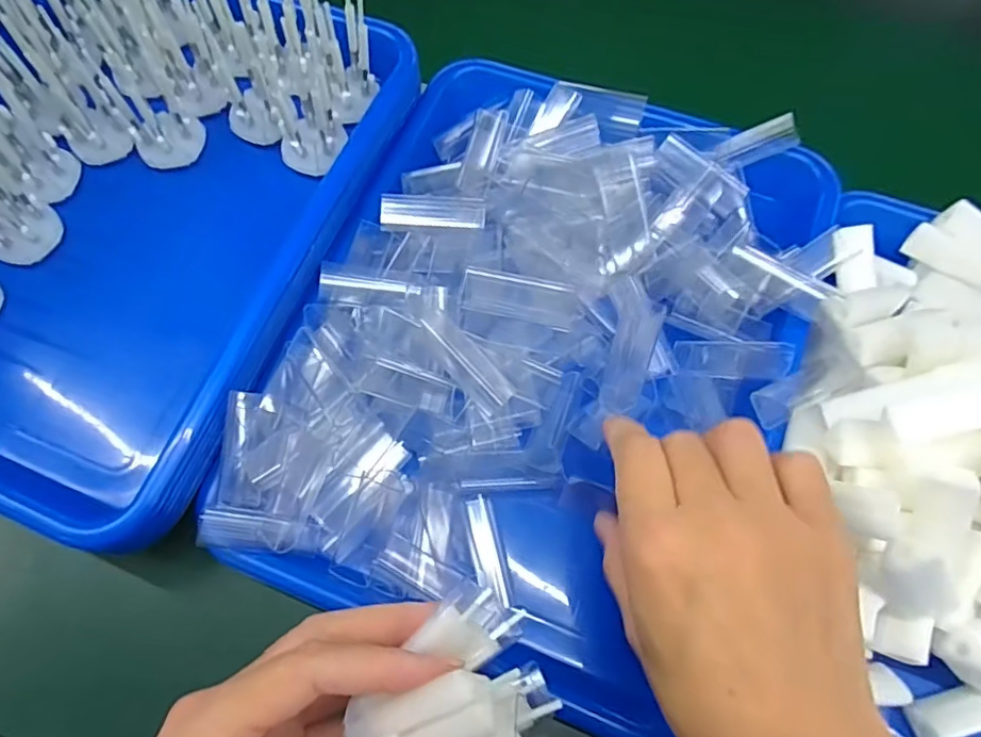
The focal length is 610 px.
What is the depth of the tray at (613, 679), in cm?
31.6
